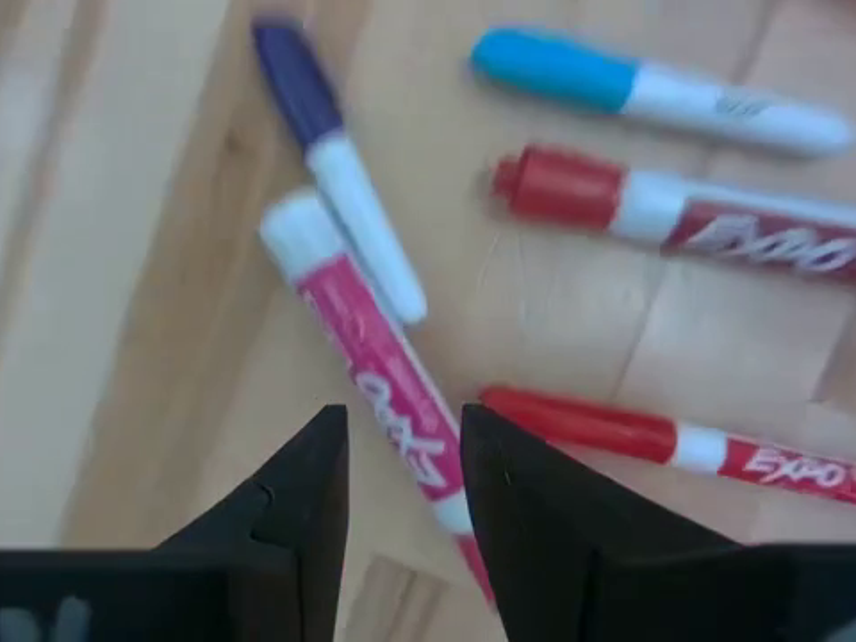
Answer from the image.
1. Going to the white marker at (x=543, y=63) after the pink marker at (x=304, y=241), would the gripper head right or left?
right
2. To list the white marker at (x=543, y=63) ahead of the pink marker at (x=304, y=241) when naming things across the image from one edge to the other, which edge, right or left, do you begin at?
right
